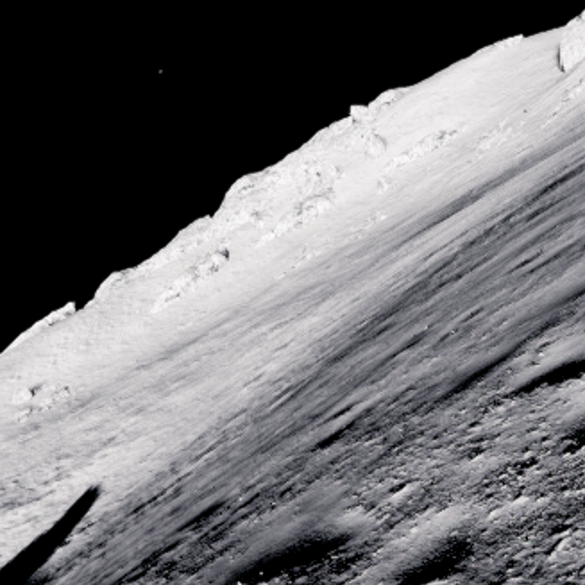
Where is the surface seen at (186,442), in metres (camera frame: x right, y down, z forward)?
(-5.00, 7.22, 26.72)

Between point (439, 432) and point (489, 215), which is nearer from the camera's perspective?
point (439, 432)

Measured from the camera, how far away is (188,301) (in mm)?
72892

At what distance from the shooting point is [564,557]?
2257mm

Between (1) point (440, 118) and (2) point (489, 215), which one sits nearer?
(2) point (489, 215)

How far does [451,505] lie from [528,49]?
3367 inches

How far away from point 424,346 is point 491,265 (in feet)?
14.6

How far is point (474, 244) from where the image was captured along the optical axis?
17697 mm

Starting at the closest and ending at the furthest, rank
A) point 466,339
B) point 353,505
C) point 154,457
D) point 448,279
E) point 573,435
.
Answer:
point 573,435 < point 353,505 < point 466,339 < point 448,279 < point 154,457

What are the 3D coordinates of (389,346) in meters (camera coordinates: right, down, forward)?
(1.88, 1.08, 10.97)

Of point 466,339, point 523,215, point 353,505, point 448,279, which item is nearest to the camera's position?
point 353,505

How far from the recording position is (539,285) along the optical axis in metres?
7.21

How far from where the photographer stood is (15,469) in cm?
4428

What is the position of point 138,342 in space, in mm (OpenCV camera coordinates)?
(-17949, 6286, 68463)

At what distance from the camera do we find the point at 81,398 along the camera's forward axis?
2343 inches

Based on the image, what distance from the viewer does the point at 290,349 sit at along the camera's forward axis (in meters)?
28.6

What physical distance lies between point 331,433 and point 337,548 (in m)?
3.53

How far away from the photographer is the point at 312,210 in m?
74.2

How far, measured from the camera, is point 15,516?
113 feet

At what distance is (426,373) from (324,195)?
70048 millimetres

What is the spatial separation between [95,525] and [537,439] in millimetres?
24540

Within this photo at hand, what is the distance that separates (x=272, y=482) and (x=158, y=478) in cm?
1817

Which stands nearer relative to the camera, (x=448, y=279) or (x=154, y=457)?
(x=448, y=279)
